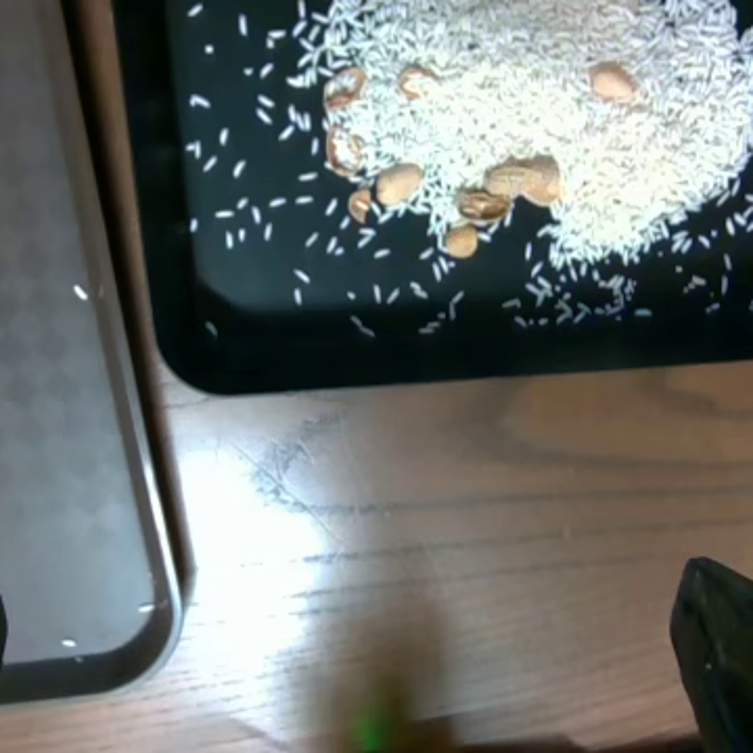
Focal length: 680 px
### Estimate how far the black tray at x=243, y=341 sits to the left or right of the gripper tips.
My estimate is 34 mm to the left.

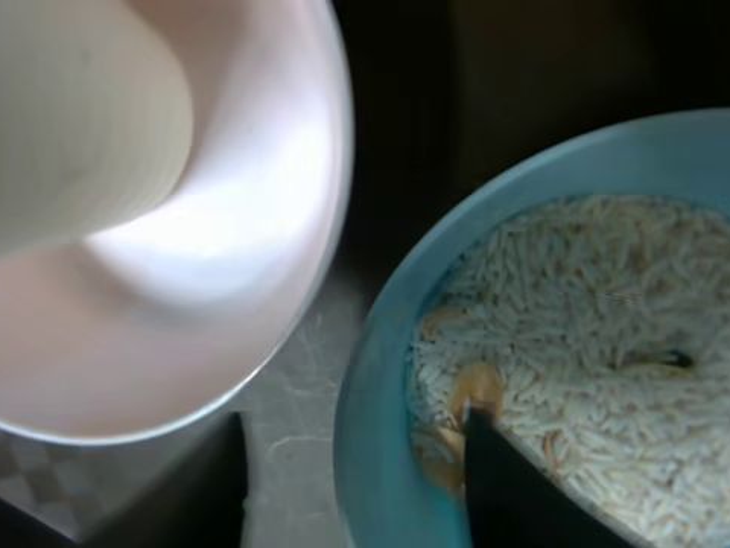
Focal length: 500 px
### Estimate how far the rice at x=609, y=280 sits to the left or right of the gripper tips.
My estimate is 61 mm to the right.

